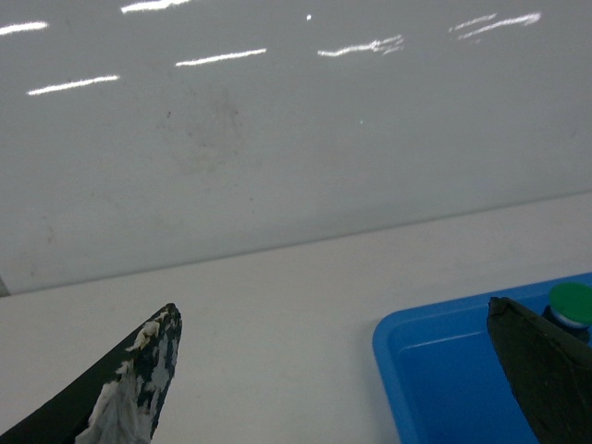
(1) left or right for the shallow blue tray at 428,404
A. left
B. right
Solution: B
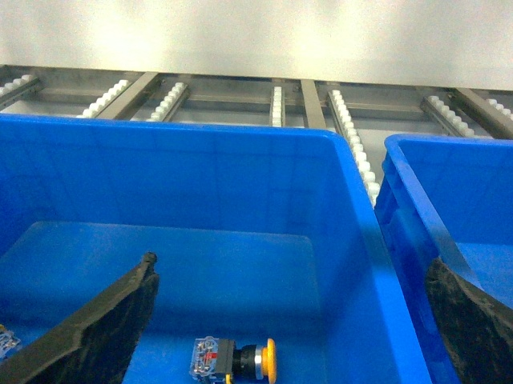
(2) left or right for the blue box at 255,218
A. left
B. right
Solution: A
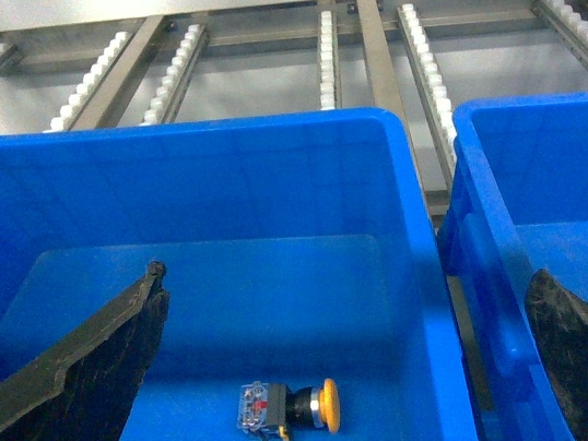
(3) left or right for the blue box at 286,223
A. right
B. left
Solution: B
